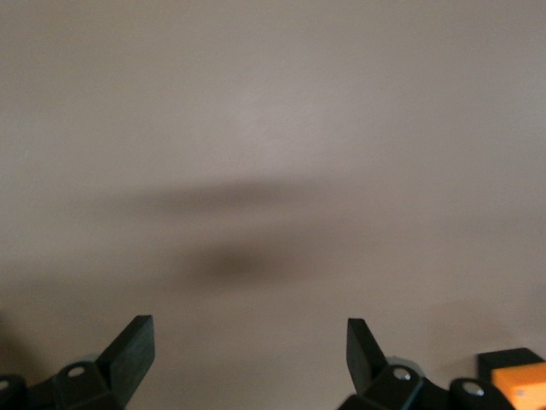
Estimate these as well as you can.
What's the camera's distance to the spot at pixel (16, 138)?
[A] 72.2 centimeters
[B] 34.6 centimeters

[B] 34.6 centimeters

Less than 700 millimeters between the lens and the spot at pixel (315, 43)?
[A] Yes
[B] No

[A] Yes

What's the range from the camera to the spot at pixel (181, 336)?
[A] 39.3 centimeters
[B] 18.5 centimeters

[A] 39.3 centimeters

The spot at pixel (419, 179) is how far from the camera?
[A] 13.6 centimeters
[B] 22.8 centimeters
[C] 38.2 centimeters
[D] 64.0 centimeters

[C] 38.2 centimeters

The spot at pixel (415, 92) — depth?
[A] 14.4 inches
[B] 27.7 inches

[A] 14.4 inches

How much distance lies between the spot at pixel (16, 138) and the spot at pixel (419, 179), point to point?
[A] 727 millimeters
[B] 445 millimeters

[B] 445 millimeters

